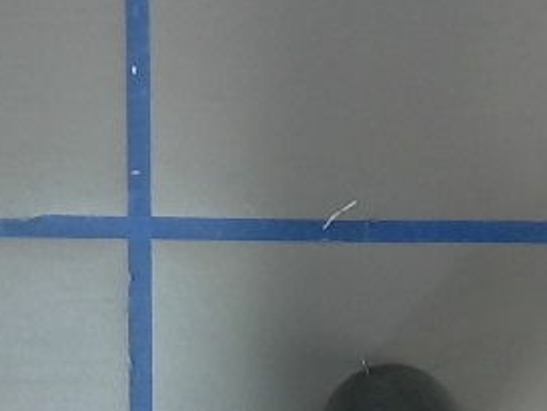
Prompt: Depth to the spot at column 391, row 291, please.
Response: It's roughly 41.0 cm from the lens.

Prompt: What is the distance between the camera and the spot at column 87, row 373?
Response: 41.9 cm or so.

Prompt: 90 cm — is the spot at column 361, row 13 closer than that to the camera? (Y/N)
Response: Y

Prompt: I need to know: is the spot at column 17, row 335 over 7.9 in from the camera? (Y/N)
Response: Y

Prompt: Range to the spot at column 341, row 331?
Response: It's 41.3 cm away.

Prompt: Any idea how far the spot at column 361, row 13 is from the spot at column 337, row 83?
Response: roughly 3.1 cm

